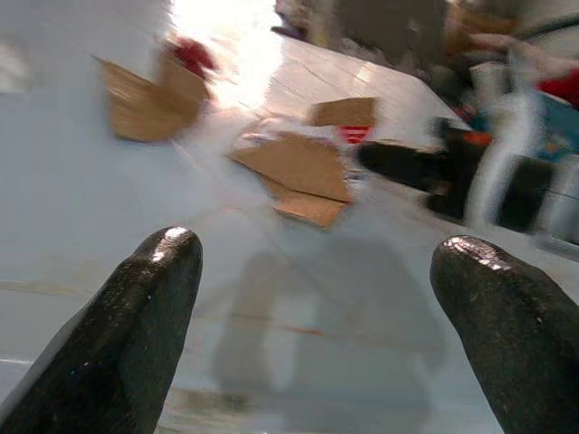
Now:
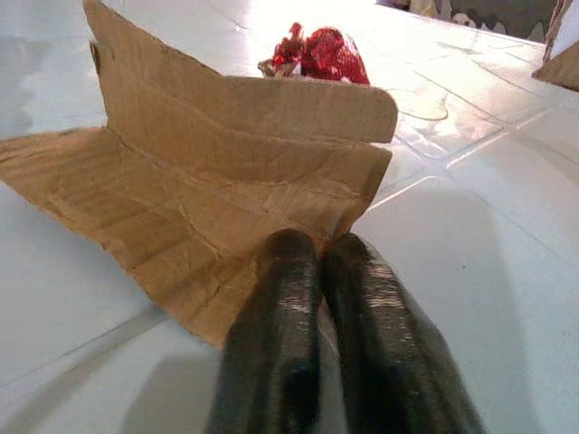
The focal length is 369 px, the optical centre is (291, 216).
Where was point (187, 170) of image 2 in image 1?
[110, 88]
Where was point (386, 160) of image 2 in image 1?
[196, 86]
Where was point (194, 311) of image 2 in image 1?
[114, 123]
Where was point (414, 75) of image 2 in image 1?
[257, 71]
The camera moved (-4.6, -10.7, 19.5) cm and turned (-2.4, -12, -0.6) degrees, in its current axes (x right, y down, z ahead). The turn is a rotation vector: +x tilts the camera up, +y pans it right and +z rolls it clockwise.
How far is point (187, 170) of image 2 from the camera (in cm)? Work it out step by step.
Same point in image 1: (110, 88)
Lens distortion: small
With the camera's turn undone = (110, 88) rotated by (2.4, 12, 0.6) degrees = (198, 79)
Disparity in y = 79 − 170 = -91 px
Pixels from centre = 79 − 216 = -137 px
Depth = (focal length × move down − pixels from centre × move ahead) / disparity = (369 × (-10.7) − (-137) × 19.5) / (-91) = (-3948.3 − (-2671.5)) / (-91) = -1276.8 / (-91) = 14.0 cm
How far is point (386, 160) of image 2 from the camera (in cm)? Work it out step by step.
Same point in image 1: (196, 86)
Lens distortion: small
With the camera's turn undone = (196, 86) rotated by (2.4, 12, 0.6) degrees = (276, 72)
Disparity in x = 276 − 386 = -110 px
Pixels from centre = 276 − 291 = -15 px
Depth = (focal length × move right − pixels from centre × move ahead) / disparity = (369 × (-4.6) − (-15) × 19.5) / (-110) = (-1697.4 − (-292.5)) / (-110) = -1404.9 / (-110) = 12.8 cm
